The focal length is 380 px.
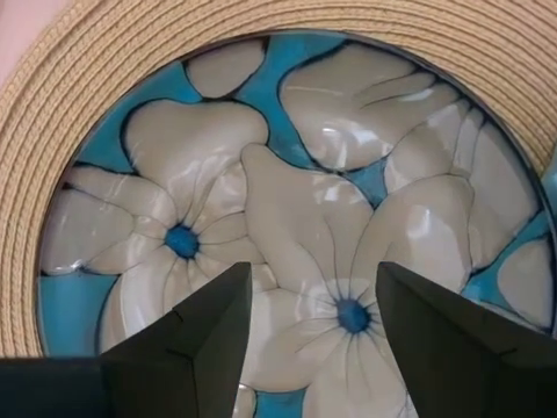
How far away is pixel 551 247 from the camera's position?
15.2 cm

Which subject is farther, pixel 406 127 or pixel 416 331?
pixel 406 127

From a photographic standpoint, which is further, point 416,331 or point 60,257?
point 60,257

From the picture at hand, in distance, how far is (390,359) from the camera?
0.169 m

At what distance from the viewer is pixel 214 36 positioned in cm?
16.5

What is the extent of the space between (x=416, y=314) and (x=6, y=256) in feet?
0.599

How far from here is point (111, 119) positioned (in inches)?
5.70

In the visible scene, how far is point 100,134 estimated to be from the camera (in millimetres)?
146

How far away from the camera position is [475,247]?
16.3 centimetres

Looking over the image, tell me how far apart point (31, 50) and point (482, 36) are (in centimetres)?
20.1

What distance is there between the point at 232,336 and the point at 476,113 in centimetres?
12.9

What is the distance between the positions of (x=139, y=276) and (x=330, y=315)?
8.6cm

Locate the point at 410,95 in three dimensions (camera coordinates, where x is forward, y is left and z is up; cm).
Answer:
(15.0, -5.3, 4.5)

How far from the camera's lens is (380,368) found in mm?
169

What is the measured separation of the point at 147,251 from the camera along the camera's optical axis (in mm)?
164

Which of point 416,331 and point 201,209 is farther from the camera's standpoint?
point 201,209

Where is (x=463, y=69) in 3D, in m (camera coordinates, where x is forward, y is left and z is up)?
(0.167, -0.083, 0.063)

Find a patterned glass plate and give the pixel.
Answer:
[288,174]
